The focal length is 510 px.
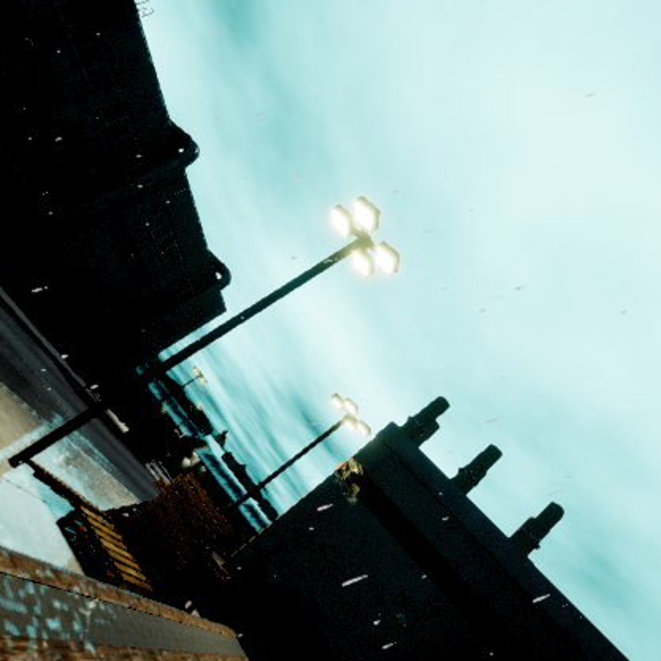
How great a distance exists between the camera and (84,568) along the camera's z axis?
9938 millimetres

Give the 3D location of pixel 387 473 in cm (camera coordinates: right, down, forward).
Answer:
(254, 628, 2153)

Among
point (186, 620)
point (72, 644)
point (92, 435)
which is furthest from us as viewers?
point (92, 435)

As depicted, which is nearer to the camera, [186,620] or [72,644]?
[72,644]

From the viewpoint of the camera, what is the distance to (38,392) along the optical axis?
21.6 metres

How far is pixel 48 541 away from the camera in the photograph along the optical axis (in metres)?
9.31

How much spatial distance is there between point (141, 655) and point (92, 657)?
118 cm

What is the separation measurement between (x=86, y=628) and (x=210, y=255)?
4449cm

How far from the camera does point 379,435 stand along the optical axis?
877 inches

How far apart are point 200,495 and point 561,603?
14691 mm

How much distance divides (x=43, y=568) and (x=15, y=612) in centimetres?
77

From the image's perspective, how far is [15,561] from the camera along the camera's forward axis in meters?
3.46

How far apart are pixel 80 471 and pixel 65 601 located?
1412 cm

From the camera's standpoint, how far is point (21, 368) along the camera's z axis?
2175cm

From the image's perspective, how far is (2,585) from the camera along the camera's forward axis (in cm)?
315

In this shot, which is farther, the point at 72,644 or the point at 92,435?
the point at 92,435

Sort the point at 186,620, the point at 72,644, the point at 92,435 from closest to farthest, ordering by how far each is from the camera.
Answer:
the point at 72,644 → the point at 186,620 → the point at 92,435

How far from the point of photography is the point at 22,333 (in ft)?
102

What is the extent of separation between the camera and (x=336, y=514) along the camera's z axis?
67.4ft

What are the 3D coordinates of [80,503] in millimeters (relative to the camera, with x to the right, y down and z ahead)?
(-5295, 3721, 10676)

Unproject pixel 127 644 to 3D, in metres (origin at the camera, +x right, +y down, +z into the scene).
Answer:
(-1.87, 2.93, 4.55)

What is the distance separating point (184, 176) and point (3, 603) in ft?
131
